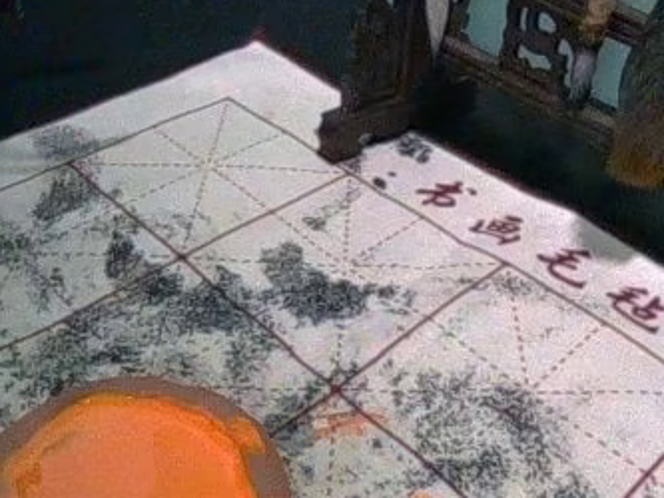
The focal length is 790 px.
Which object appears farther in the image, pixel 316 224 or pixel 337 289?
pixel 316 224

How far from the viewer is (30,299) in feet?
1.065

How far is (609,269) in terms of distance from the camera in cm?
33.0

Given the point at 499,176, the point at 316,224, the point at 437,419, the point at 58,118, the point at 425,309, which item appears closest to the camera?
the point at 437,419

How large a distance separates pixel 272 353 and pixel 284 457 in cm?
4.7

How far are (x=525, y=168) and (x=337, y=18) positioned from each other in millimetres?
200

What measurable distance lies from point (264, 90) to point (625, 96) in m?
0.235

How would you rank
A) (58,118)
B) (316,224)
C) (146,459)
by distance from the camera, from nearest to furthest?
(146,459) → (316,224) → (58,118)

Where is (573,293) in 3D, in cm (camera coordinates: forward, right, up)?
(31.8, 10.0, -1.9)

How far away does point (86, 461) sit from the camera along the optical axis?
243mm

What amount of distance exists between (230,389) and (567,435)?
12.1 cm

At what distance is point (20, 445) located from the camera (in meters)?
0.252

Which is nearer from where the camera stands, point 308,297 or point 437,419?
point 437,419

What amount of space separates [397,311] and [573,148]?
0.154 m

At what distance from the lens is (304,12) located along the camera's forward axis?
535 mm

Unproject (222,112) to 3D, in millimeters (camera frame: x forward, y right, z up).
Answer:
(437, -59, 74)

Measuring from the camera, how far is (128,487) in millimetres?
235

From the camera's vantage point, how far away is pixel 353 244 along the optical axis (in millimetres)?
350

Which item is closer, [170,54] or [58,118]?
[58,118]

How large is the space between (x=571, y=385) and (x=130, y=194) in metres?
0.220

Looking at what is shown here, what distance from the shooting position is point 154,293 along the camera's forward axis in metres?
0.326

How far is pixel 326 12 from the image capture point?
1.755 ft

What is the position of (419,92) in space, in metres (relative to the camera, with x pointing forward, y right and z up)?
(0.404, 0.046, 0.080)
